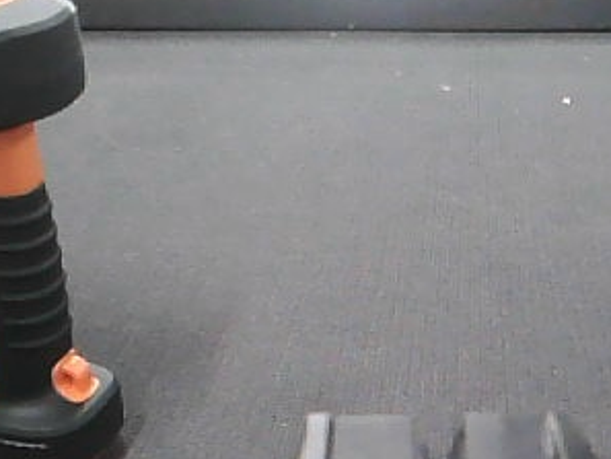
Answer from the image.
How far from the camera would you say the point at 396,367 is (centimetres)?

~41.0 cm

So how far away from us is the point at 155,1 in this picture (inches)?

~37.4 in

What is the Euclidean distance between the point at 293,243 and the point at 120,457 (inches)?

~7.1 in

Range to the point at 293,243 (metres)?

~0.527 m

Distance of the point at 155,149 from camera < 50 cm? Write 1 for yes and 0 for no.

0

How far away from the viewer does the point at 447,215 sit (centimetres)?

~54.5 cm

